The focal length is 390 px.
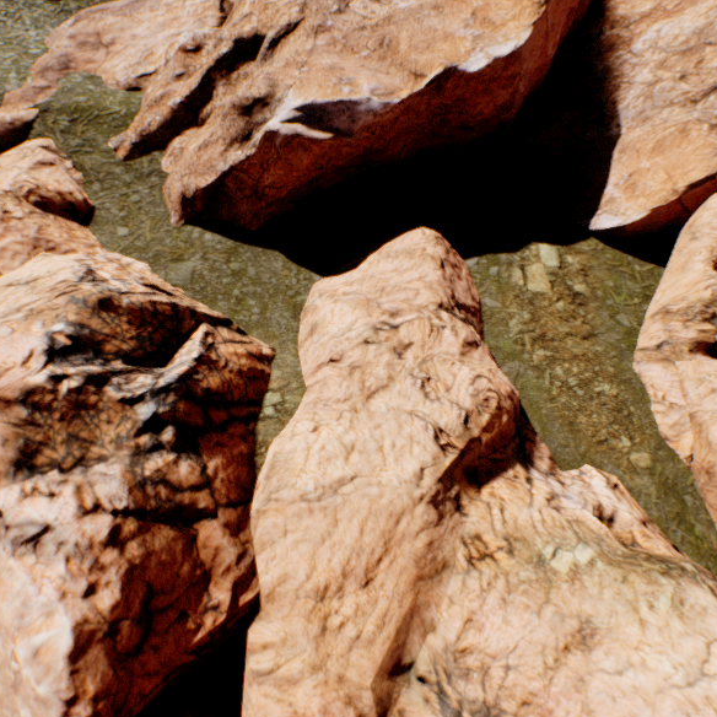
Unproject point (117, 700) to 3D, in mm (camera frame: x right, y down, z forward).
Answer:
(-6102, 8652, 9826)

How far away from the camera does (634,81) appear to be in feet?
101

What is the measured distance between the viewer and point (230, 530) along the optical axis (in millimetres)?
13218

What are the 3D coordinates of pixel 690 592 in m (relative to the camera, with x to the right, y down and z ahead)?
(9.81, 6.92, 11.63)

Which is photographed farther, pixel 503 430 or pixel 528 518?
pixel 503 430

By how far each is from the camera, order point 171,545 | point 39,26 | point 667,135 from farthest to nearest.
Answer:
point 39,26
point 667,135
point 171,545

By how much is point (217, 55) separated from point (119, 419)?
2680 centimetres

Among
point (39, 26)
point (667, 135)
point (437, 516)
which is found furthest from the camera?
point (39, 26)

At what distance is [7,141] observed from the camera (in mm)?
24359

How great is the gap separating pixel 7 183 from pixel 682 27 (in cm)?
4841

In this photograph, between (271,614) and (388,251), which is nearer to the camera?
(271,614)

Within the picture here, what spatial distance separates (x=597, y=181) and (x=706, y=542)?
2362 cm

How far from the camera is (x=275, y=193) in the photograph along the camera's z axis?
23102 millimetres

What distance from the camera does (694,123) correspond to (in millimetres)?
25759

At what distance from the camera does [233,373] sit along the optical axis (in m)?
16.4

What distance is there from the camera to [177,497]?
497 inches

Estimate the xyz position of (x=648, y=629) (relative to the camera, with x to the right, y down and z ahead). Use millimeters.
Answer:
(8090, 7559, 10953)

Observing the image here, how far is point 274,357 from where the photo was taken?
64.6 feet

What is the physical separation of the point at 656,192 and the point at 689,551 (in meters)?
21.2

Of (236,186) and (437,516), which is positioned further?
(236,186)

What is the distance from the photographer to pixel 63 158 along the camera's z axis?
24624mm

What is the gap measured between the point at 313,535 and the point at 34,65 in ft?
128

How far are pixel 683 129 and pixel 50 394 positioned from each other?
37241 mm
